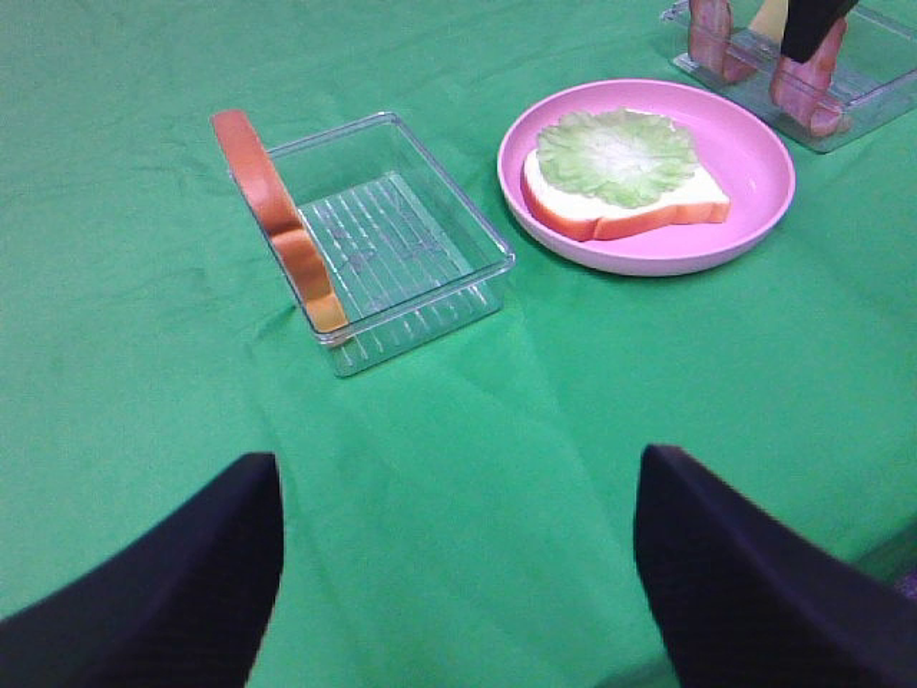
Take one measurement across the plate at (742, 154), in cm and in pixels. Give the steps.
Actual size ≈ 20.8 cm
Edge pixels: (499, 177), (794, 177)
Size in pixels = 794 − 499 = 295 px
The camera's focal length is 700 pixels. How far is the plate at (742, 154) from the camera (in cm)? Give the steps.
Depth = focal length × actual size ÷ size in pixels = 700 × 20.8 ÷ 295 = 49.4 cm
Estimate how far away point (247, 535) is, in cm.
10.1
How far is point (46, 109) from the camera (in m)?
0.665
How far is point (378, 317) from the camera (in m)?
0.415
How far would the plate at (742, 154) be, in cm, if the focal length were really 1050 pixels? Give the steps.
Depth = focal length × actual size ÷ size in pixels = 1050 × 20.8 ÷ 295 = 74.0 cm
